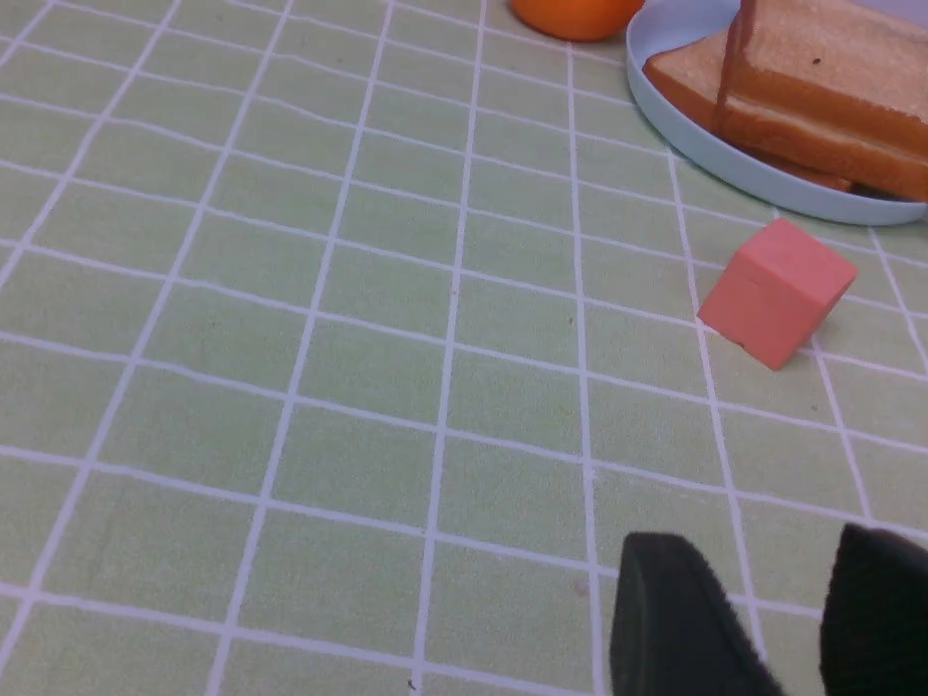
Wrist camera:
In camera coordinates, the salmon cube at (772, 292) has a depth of 31.0 centimeters.
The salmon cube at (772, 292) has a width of 3.7 centimeters.
